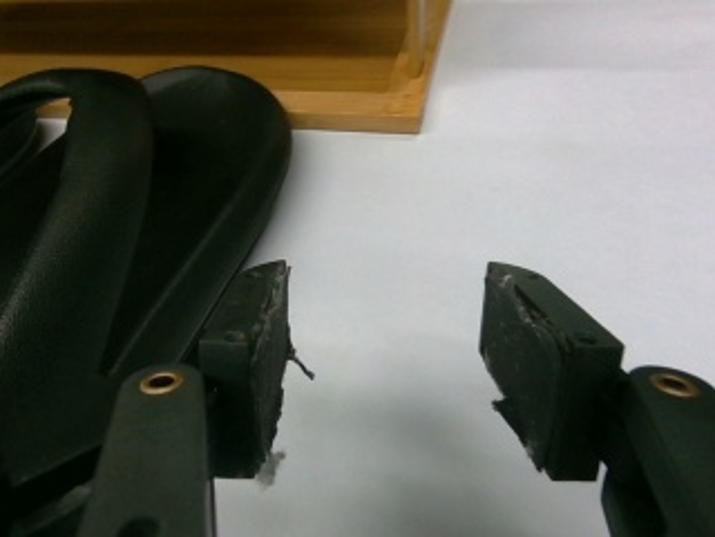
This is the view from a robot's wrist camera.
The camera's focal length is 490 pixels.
(1) Find the depth of the spot at pixel (331, 180). Measure in centimeters. No need to be exact. Number only.
Solution: 21
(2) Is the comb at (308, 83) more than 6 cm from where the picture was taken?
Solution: Not visible
